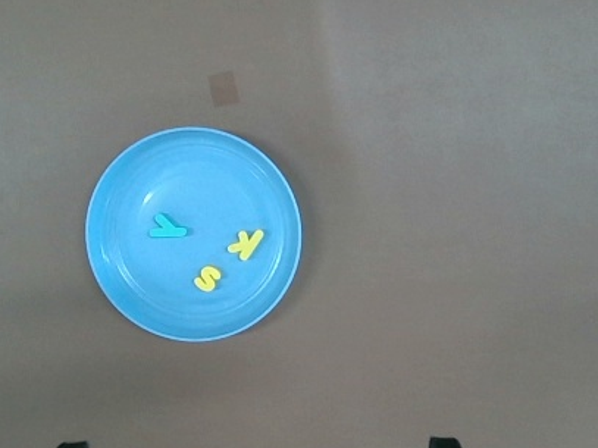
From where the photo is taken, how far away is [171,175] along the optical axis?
1.756ft

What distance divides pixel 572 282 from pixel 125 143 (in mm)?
451

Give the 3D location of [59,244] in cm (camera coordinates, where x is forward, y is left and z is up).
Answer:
(54.5, 23.0, -2.0)

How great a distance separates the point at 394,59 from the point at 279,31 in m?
0.11

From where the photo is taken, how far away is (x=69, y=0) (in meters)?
0.53

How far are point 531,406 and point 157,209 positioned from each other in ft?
1.36

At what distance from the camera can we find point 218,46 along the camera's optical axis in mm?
531

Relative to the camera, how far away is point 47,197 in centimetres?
54.1

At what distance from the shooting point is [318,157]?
21.30 inches

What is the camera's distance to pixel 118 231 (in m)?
0.54

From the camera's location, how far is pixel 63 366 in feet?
1.82

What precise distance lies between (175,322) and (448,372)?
0.27 metres

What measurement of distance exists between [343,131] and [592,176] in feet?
0.80

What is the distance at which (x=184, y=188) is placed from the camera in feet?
1.76

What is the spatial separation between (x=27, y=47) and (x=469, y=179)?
43.3 centimetres

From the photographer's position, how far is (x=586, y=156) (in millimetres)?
544

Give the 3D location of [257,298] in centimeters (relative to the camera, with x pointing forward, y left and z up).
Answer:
(53.9, 3.9, -7.1)

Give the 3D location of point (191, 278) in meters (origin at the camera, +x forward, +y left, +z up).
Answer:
(0.543, 0.102, -0.052)
